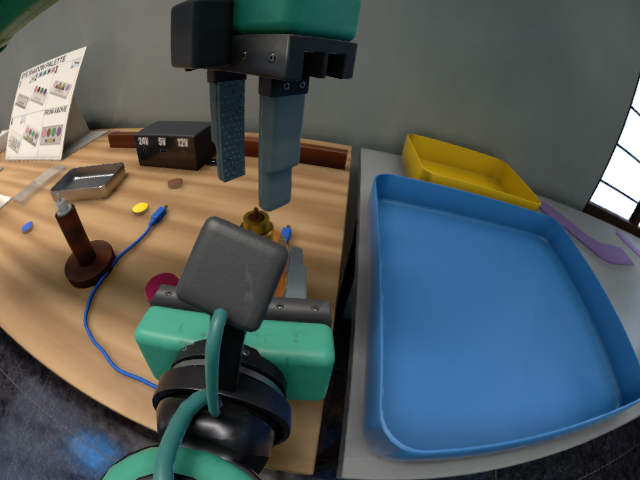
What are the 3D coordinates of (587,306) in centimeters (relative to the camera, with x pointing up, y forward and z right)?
(-10.3, 28.0, 41.3)

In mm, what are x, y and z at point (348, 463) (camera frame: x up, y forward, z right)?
(-162, 156, 21)

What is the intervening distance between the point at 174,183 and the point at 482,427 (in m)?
0.500

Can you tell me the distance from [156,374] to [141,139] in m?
0.441

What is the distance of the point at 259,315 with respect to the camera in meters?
0.065

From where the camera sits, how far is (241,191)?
0.408 meters

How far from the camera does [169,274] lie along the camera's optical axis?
210 millimetres

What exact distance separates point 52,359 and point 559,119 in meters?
1.004

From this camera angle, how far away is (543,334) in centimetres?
25.0

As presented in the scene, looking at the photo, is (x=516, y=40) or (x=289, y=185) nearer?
(x=289, y=185)

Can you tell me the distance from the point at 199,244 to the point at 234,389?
0.213ft

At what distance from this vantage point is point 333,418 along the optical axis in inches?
32.79

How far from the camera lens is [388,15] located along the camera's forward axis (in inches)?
16.65

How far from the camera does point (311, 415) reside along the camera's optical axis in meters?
0.184

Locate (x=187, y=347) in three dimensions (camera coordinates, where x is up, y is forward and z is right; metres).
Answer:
(-0.052, 0.118, -0.064)

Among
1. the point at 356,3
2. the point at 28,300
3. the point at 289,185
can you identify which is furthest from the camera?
the point at 28,300

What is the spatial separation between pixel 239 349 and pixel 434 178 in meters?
0.405

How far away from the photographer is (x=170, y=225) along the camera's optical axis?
331mm

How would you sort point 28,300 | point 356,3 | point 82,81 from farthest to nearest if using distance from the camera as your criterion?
point 82,81 > point 28,300 > point 356,3

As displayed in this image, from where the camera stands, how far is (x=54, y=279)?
0.229 metres

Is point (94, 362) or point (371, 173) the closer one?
point (94, 362)

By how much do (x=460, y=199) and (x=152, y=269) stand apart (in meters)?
0.444
